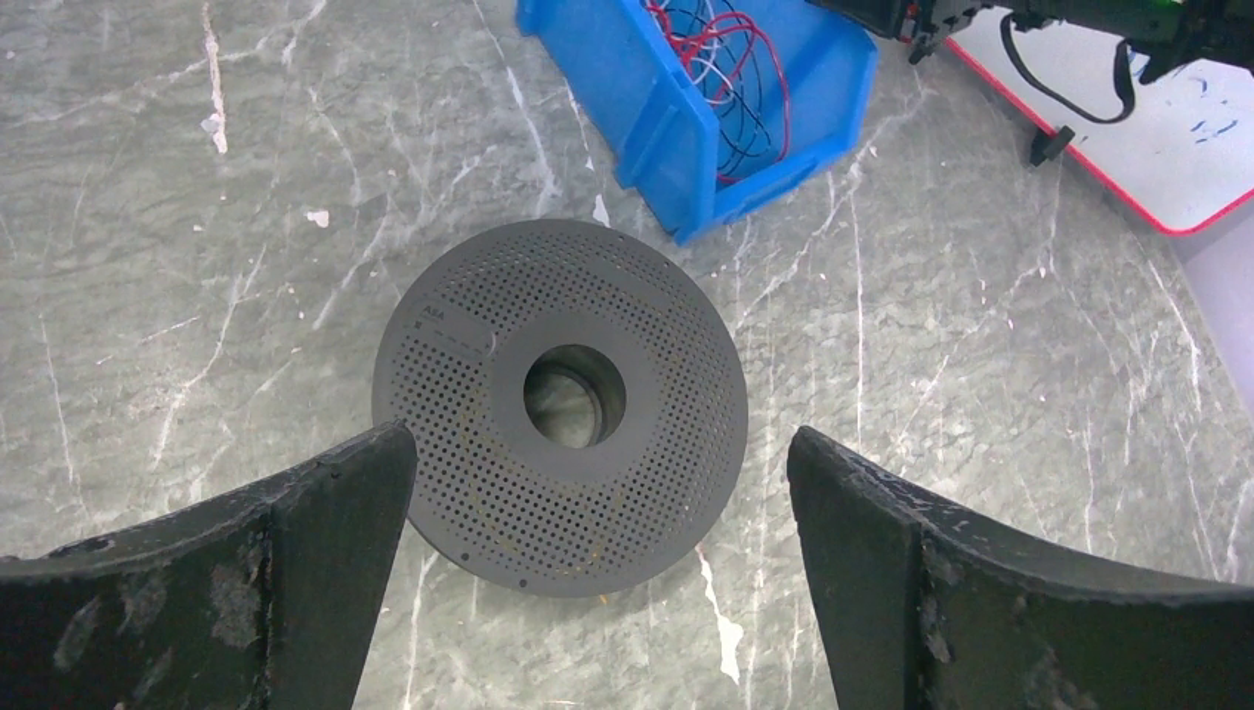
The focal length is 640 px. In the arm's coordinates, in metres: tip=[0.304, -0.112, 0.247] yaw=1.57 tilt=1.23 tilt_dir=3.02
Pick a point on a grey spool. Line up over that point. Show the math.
Grey spool: at (564, 521)
Spot straight below the gripper: (496, 505)
Offset right in the picture ≈ 0.033 m
Offset up in the picture ≈ -0.006 m
Picture right, in the arm's axes = (cos(yaw), sin(yaw)) = (cos(1.57), sin(1.57)) = (0.001, 1.000)
Picture up, in the arm's axes = (-sin(yaw), cos(yaw)) = (-1.000, 0.001)
Move = offset right * picture right + offset up * picture up = 0.033 * (0.001, 1.000) + (-0.006) * (-1.000, 0.001) = (0.006, 0.033) m
New position = tip + move = (0.304, -0.112) + (0.006, 0.033) = (0.310, -0.079) m
Length of the move = sqrt(0.006^2 + 0.033^2) = 0.034 m
Already lined up (within 0.02 m)? 0.034 >= 0.02, so no
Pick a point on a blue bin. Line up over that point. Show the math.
Blue bin: at (642, 99)
Spot straight below the gripper: (496, 505)
Offset right in the picture ≈ 0.068 m
Offset up in the picture ≈ 0.242 m
Picture right, in the arm's axes = (cos(yaw), sin(yaw)) = (cos(1.57), sin(1.57)) = (0.001, 1.000)
Picture up, in the arm's axes = (-sin(yaw), cos(yaw)) = (-1.000, 0.001)
Move = offset right * picture right + offset up * picture up = 0.068 * (0.001, 1.000) + 0.242 * (-1.000, 0.001) = (-0.242, 0.068) m
New position = tip + move = (0.304, -0.112) + (-0.242, 0.068) = (0.062, -0.044) m
Length of the move = sqrt((-0.242)^2 + 0.068^2) = 0.251 m
Already lined up (within 0.02 m)? 0.251 >= 0.02, so no
